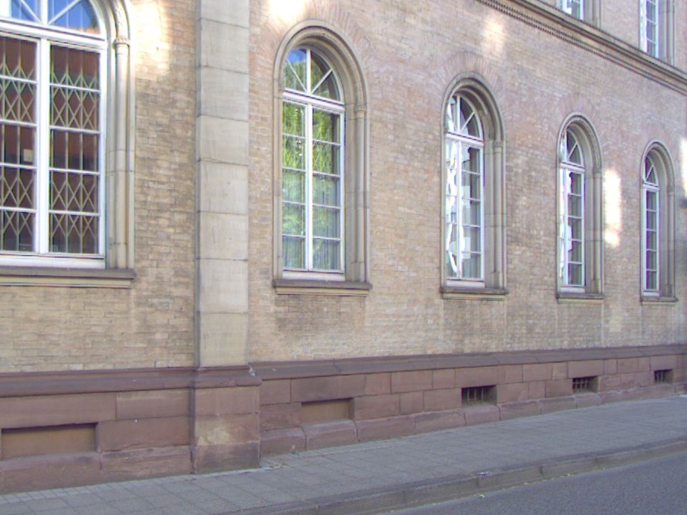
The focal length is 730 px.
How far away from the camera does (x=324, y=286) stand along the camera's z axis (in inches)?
334

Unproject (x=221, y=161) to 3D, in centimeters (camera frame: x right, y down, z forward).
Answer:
(-117, -88, 698)

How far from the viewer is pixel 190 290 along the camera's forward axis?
6804 mm

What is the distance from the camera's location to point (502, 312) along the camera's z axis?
11.3 metres

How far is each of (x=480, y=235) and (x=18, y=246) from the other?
705cm

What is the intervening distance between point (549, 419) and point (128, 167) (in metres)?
6.76

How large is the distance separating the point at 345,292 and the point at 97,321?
3.33m

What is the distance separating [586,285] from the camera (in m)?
13.4

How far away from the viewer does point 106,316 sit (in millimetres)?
6250

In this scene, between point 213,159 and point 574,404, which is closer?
point 213,159

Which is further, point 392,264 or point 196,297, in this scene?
point 392,264

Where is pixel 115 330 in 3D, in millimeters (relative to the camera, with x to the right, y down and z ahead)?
(-2030, 628, 6311)

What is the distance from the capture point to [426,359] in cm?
967

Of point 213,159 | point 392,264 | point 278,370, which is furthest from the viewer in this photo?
point 392,264

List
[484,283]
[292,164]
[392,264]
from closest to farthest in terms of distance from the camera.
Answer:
1. [292,164]
2. [392,264]
3. [484,283]

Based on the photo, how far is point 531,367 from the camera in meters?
11.7

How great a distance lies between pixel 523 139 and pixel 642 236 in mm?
5272

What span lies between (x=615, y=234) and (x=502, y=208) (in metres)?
3.67

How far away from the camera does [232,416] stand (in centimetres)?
682

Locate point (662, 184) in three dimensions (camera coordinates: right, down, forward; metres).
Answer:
(5.99, -1.32, 15.71)

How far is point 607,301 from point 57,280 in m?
10.4

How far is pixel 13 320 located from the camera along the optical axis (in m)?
5.70

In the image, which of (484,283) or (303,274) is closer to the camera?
(303,274)
